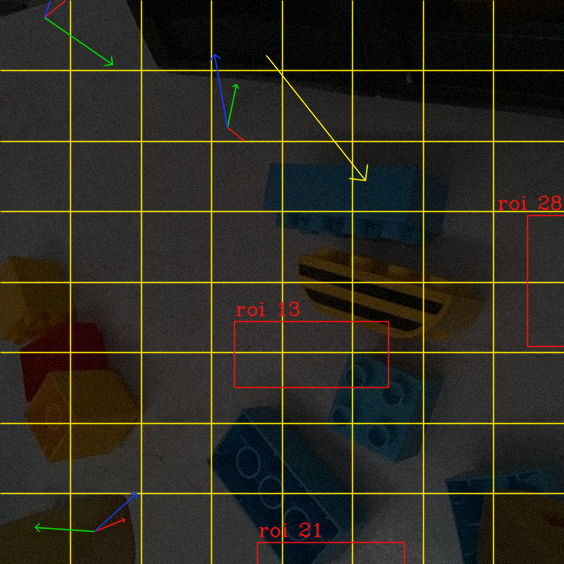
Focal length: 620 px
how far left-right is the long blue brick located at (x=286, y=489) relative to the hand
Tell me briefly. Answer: Estimate: 0.2 inches to the left.
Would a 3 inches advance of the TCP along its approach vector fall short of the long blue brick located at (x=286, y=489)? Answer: Yes
